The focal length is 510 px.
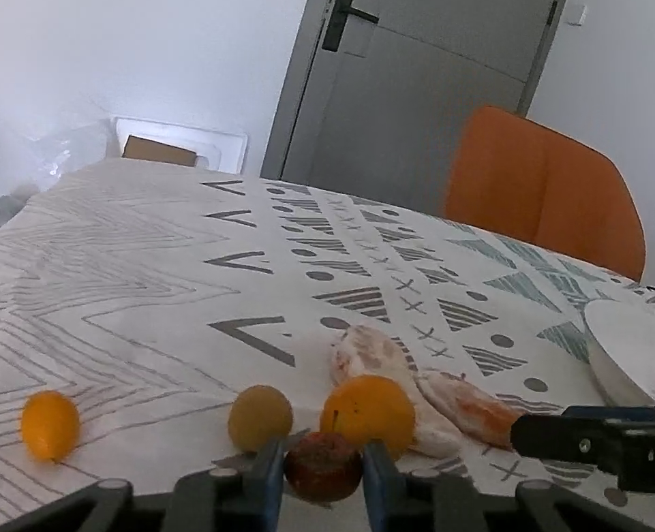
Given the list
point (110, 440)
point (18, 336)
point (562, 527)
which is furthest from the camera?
point (18, 336)

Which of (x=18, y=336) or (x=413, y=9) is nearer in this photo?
(x=18, y=336)

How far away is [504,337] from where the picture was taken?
343 millimetres

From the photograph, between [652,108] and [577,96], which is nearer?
[652,108]

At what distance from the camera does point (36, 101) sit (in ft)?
4.84

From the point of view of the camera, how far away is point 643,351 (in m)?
0.36

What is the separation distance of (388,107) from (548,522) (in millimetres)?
1753

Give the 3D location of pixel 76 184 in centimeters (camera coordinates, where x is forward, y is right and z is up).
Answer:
(40.0, -21.6, 7.6)

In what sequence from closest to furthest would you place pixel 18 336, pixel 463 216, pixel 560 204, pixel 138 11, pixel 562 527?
pixel 562 527, pixel 18 336, pixel 463 216, pixel 560 204, pixel 138 11

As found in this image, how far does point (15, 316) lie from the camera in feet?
0.70

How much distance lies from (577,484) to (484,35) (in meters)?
1.77

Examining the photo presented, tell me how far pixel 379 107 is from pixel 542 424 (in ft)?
5.41

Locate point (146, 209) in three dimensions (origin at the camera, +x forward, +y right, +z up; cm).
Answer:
(38.0, -14.1, 4.7)

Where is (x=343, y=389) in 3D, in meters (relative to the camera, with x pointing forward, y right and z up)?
(0.197, 0.006, -0.049)

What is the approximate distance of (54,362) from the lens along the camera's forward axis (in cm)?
19.6

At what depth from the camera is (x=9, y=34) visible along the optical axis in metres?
1.35

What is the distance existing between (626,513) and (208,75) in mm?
1656

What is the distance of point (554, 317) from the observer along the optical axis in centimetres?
40.2

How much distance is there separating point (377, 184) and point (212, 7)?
857mm

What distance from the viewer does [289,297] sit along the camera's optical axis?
0.30 m

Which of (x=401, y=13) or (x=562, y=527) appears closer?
(x=562, y=527)

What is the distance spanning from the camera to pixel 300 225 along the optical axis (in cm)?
43.2

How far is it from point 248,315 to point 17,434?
0.14 meters
